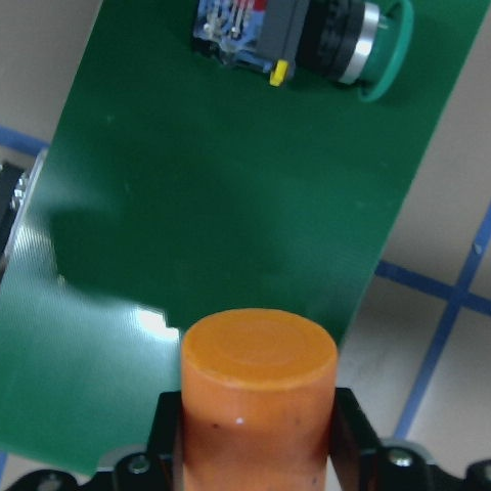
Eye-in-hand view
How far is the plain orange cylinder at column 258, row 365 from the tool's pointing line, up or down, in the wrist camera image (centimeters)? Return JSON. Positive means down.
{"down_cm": -2.8}
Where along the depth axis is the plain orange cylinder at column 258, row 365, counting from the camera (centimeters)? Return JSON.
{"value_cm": 13.1}
